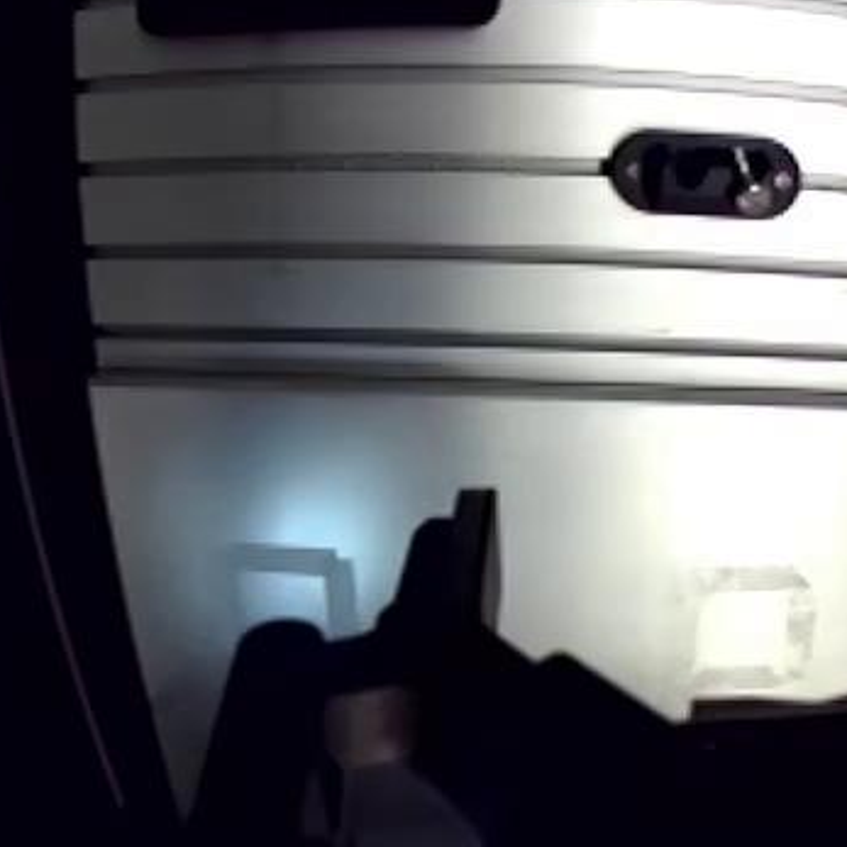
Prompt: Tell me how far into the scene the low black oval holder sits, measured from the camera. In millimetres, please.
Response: 482 mm

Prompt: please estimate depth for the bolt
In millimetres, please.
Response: 489 mm

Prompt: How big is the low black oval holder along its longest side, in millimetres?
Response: 109 mm

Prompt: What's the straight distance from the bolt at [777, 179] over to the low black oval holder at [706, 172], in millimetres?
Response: 41 mm

